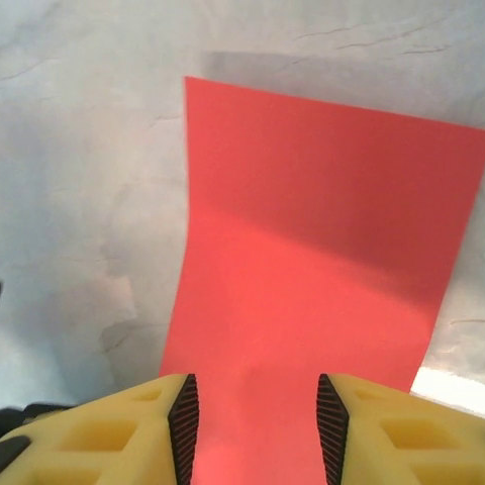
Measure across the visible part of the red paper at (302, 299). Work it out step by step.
Physical span ≈ 9.5 cm
Edges: (181, 278), (432, 323)
Apparent span = sqrt((432 - 181)^2 + (323 - 278)^2) = 255 px
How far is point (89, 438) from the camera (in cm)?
6.9
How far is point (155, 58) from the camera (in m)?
0.15
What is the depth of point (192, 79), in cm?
14.1
